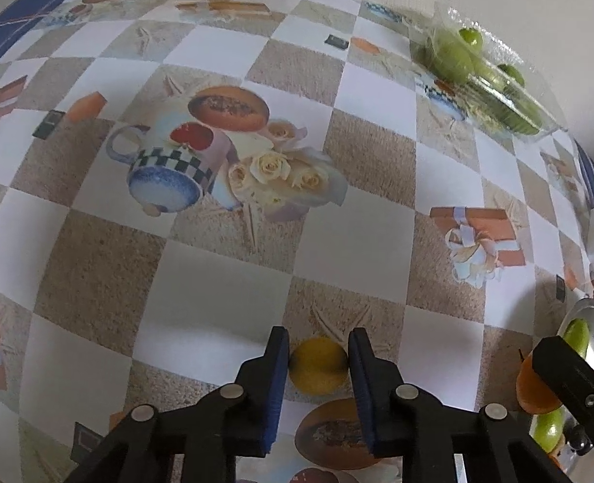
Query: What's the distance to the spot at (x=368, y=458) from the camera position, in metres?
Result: 0.122 metres.
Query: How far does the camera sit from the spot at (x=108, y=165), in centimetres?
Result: 14.4 centimetres.
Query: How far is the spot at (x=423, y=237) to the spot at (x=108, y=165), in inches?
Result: 7.7 inches.
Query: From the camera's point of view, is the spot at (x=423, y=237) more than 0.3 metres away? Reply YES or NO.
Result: NO.
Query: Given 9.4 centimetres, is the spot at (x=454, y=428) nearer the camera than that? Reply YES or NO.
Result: YES.
